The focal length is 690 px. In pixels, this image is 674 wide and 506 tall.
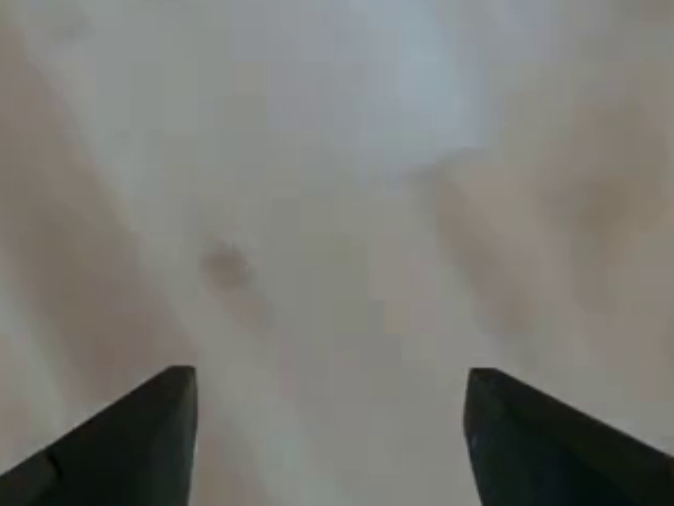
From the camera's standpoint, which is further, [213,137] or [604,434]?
[213,137]

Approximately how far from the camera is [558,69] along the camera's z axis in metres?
0.17

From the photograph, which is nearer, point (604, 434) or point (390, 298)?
point (604, 434)

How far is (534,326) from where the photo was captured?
17.9 centimetres

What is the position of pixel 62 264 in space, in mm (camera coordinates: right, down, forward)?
(-74, 3, 179)

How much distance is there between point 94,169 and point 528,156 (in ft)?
0.36

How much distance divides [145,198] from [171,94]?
27 millimetres

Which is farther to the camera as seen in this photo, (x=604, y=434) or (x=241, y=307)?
(x=241, y=307)

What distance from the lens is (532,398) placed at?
94mm

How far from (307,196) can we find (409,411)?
62 millimetres

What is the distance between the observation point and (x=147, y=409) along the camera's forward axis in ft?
0.28

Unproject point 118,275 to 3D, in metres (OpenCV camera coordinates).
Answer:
(-0.059, 0.006, 0.179)

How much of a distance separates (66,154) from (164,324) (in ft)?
0.17

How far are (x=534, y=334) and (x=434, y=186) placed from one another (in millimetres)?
45

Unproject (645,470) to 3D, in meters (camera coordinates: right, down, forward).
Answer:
(0.032, 0.023, 0.073)

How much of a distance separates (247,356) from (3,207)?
0.08 metres

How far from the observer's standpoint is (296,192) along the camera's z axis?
0.577 ft

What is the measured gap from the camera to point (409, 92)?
17.3 cm

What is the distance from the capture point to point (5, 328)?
18.1cm

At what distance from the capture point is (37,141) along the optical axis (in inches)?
6.91

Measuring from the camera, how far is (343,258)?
0.18 meters
